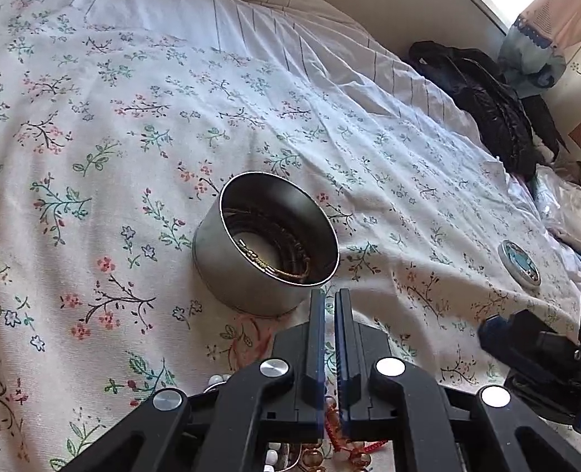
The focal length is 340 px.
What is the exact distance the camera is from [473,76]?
0.892m

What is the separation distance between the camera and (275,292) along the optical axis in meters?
0.218

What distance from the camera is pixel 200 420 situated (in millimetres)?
70

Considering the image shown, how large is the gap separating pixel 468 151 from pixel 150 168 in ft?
2.604

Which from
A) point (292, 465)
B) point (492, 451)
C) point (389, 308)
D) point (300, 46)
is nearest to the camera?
point (492, 451)

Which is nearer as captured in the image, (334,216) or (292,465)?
(292,465)

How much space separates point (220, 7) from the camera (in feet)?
1.931

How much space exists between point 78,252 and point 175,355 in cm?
8.6

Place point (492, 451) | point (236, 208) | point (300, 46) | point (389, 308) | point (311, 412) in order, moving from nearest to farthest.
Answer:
point (492, 451)
point (311, 412)
point (236, 208)
point (389, 308)
point (300, 46)

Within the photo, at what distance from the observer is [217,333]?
0.212m

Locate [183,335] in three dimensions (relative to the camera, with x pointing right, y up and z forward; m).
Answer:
(-0.066, -0.061, 0.198)

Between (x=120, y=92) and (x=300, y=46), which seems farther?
(x=300, y=46)

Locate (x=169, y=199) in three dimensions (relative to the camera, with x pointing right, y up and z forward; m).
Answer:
(-0.094, 0.027, 0.254)

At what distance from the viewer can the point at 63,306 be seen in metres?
0.160

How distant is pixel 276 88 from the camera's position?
0.476 metres

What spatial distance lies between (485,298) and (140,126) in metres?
0.397

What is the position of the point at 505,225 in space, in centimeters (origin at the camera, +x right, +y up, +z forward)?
(42.5, 1.4, 58.5)

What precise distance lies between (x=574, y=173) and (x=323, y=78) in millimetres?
1129

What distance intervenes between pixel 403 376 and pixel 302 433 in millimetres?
28

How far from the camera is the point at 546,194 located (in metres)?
0.818

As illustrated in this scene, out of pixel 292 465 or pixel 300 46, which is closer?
pixel 292 465

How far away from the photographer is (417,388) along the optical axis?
2.79 inches

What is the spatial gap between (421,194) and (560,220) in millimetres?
637
